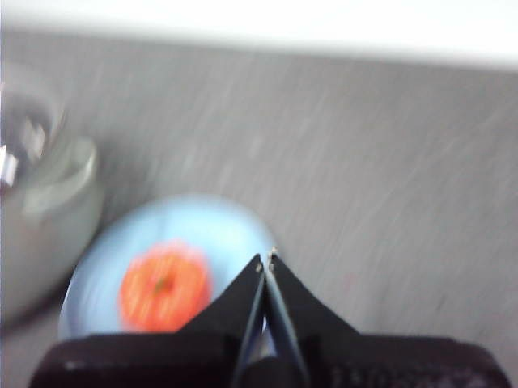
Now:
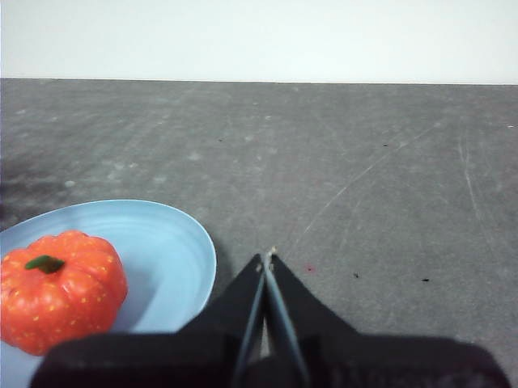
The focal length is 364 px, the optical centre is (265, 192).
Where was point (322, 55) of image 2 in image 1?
[380, 31]
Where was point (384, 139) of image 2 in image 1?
[431, 139]
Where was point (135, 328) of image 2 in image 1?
hidden
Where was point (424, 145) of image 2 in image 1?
[467, 149]
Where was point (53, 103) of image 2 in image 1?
[123, 72]
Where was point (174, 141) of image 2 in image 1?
[237, 127]
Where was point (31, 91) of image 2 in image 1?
[100, 54]
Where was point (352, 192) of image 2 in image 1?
[394, 199]
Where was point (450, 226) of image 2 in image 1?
[475, 243]
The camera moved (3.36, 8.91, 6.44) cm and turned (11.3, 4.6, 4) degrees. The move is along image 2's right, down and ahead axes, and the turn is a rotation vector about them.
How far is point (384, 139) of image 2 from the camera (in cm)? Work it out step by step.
Match in image 1: (431, 139)
Lens distortion: small
Without the rotation = (431, 139) rotated by (-11.3, -4.6, -4) degrees = (394, 202)
Shift in y = 202 - 139 = 63 px
Pixels from centre = 202 - 192 = 10 px
Depth = (focal length × move down - pixels from centre × move ahead) / shift = (364 × 8.91 - 10 × 6.44) / 63 = (3243.24 - 64.4) / 63 = 3178.84 / 63 = 50.5 cm
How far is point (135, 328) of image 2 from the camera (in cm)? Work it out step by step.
Match in image 1: hidden, so can't triangulate
Estimated depth ≈ 25.2 cm
